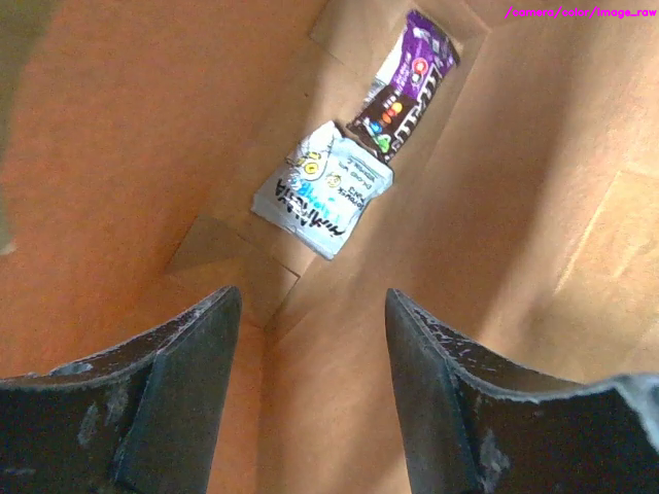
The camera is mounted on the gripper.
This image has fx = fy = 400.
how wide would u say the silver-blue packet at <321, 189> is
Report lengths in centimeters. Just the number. 7.1
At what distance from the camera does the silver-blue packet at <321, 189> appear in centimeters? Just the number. 32.0
